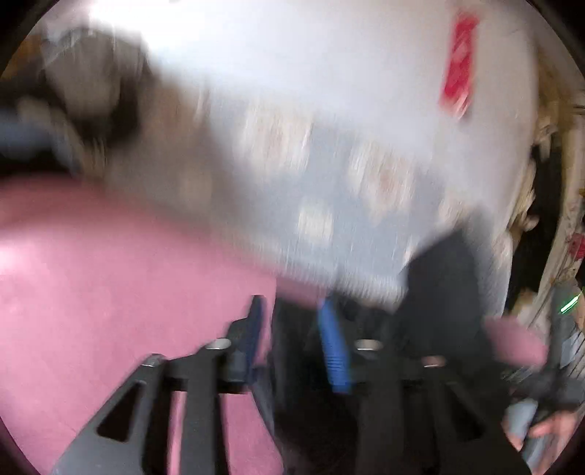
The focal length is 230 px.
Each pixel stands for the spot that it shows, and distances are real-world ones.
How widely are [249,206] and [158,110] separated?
415 mm

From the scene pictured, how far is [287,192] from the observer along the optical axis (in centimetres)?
52.6

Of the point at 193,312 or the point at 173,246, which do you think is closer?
the point at 193,312

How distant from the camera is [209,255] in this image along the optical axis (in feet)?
1.203

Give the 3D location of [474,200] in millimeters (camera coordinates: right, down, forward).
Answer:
(713, -167, 652)

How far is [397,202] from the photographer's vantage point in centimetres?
55.2

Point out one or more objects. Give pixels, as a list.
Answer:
- red ornament (459, 62)
- black jacket (439, 285)
- pink sheet (91, 274)

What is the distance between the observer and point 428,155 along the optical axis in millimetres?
612

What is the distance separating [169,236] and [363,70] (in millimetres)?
718

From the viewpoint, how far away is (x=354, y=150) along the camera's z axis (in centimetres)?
53.5

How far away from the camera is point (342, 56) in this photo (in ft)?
1.694

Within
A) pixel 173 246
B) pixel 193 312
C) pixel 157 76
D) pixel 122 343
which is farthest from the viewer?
pixel 157 76

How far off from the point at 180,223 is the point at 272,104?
0.383 meters

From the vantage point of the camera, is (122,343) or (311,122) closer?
(122,343)

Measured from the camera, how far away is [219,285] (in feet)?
1.011

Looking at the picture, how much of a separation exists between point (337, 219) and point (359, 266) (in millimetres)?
129

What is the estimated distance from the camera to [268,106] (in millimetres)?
509

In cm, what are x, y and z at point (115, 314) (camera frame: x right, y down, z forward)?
(-18.8, 7.6, 17.7)
